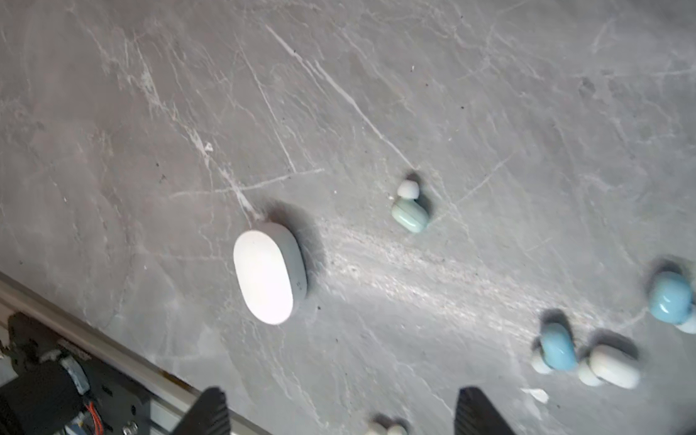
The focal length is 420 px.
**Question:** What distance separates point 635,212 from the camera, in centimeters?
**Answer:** Point 635,212 is at a depth of 20.0cm.

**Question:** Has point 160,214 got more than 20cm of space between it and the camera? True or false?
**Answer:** true

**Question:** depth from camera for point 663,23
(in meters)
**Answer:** Point 663,23 lies at roughly 0.174m from the camera.

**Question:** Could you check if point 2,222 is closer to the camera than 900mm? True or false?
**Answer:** true

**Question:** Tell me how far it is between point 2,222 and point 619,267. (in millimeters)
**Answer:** A string stretched from point 2,222 to point 619,267 would measure 535mm.

